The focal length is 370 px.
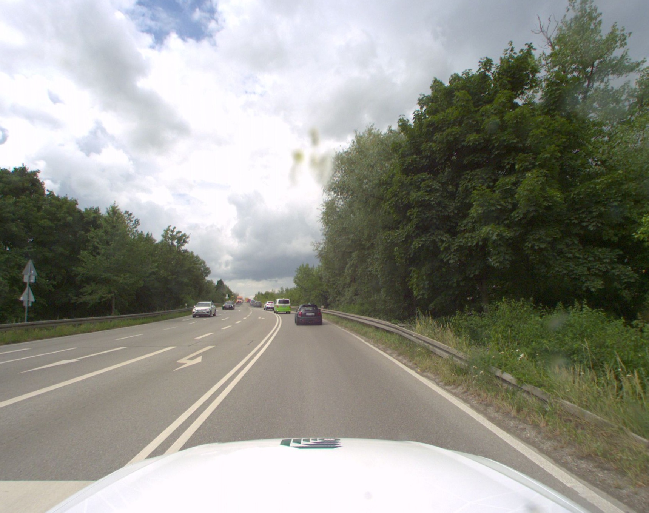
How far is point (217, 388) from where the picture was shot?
623 cm

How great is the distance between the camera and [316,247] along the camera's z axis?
91.1 ft

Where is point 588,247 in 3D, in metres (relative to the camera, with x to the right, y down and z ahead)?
(8.17, -0.20, 11.96)

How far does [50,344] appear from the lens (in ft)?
46.7

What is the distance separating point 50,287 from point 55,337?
14174 millimetres

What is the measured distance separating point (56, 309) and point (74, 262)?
4.93 meters

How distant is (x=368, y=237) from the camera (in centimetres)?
2367

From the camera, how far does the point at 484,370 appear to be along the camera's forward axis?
602 centimetres

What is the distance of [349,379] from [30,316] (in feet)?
112

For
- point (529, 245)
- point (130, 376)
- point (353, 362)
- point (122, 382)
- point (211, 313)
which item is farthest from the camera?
point (211, 313)

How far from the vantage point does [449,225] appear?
13.4 metres

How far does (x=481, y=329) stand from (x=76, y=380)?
10.9 meters

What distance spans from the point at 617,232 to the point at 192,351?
1410 centimetres

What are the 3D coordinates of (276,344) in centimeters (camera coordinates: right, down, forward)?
(-177, 321, 1307)

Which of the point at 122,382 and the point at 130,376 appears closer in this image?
the point at 122,382

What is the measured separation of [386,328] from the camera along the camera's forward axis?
13.9 metres

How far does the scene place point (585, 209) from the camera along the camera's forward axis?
38.4ft

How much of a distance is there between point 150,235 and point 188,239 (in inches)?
674

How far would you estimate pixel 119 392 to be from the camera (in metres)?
6.00

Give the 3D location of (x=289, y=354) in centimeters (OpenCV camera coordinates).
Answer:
(-107, 287, 1052)

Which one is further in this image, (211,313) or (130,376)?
(211,313)

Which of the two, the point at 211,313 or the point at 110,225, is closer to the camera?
the point at 110,225

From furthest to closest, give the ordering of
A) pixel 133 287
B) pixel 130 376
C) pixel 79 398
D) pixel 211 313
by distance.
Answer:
pixel 211 313, pixel 133 287, pixel 130 376, pixel 79 398
